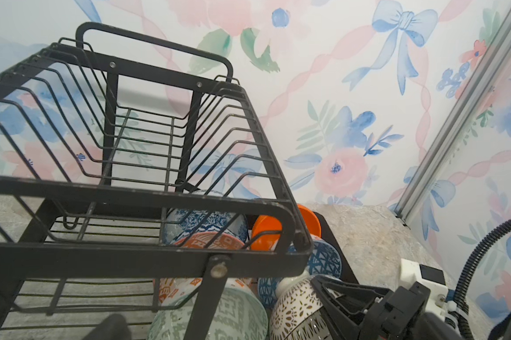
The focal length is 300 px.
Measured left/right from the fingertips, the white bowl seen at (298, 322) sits 1.2in to the right.
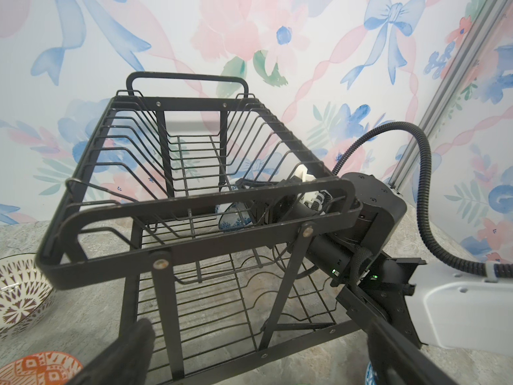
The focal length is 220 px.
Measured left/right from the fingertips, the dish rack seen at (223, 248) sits 0.9in to the left.
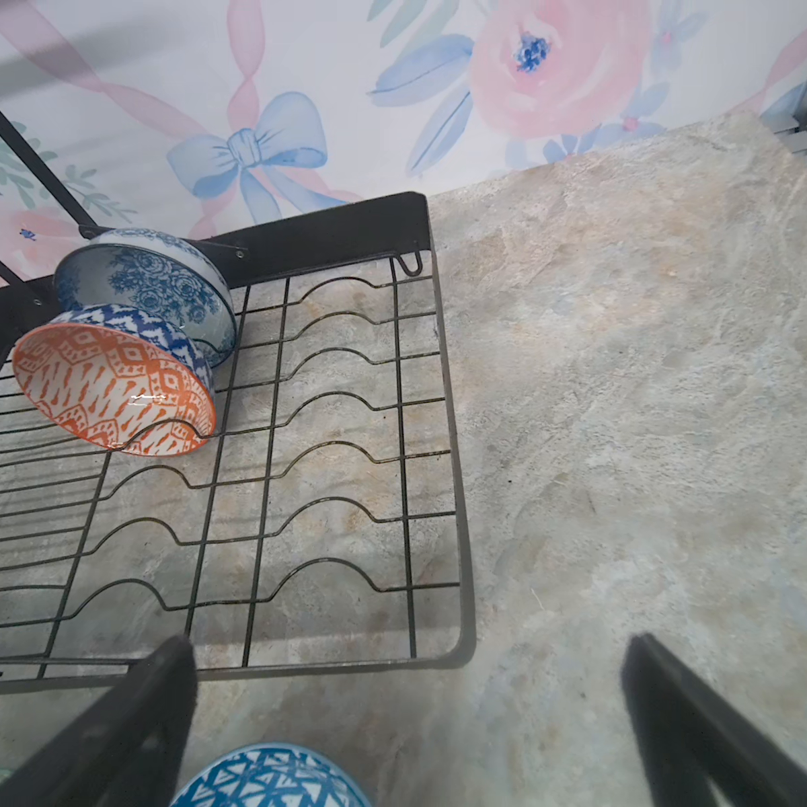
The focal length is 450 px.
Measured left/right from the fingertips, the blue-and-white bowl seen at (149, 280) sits 7.9in to the left.
